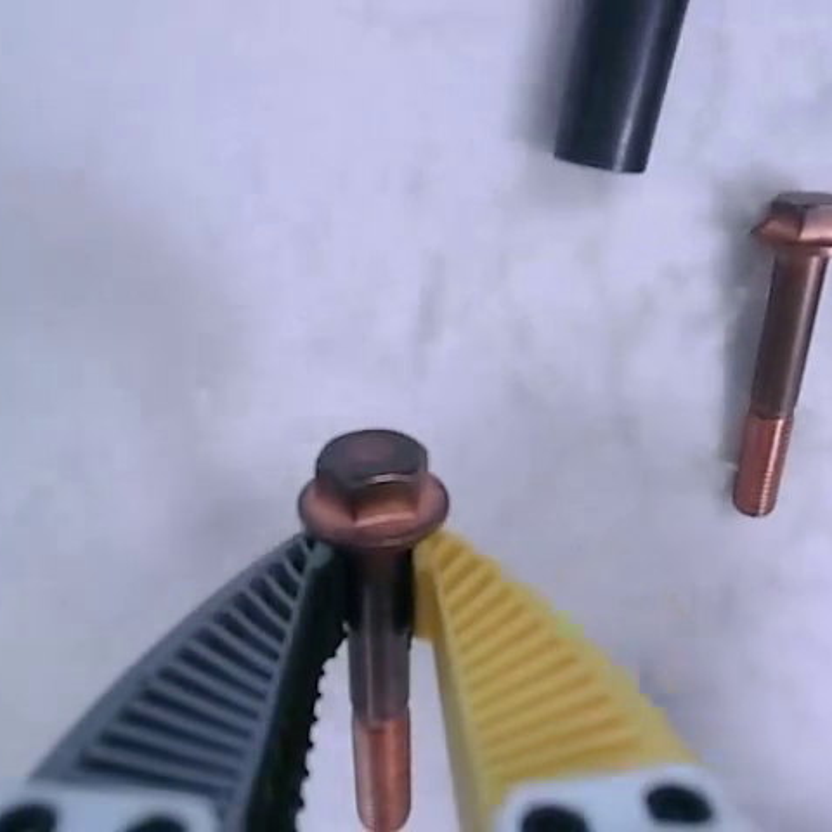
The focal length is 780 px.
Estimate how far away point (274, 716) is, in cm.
8.9
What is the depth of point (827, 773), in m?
0.22
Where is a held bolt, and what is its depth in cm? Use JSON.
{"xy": [368, 590], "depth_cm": 12.2}
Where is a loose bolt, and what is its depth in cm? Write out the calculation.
Pixel: (791, 347)
Endpoints: (736, 447), (822, 193)
Apparent span = sqrt((822 - 736)^2 + (447 - 193)^2) = 268 px
Physical span: about 5.8 cm
Depth = focal length * physical span / apparent span = 780 * 5.8 / 268 = 16.9 cm
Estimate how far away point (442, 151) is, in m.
0.16
